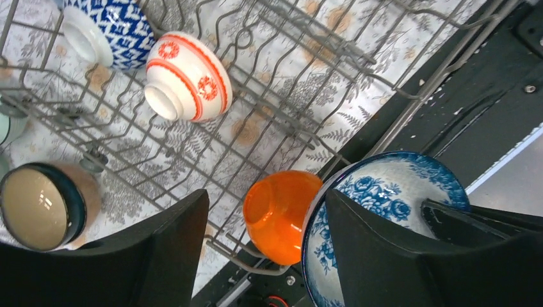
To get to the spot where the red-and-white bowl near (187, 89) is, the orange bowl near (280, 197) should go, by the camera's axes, 10.0 centimeters to the left, 11.6 centimeters up and 0.3 centimeters back.
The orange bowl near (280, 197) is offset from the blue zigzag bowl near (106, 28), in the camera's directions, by 18.8 centimeters to the right, 18.4 centimeters down and 0.2 centimeters forward.
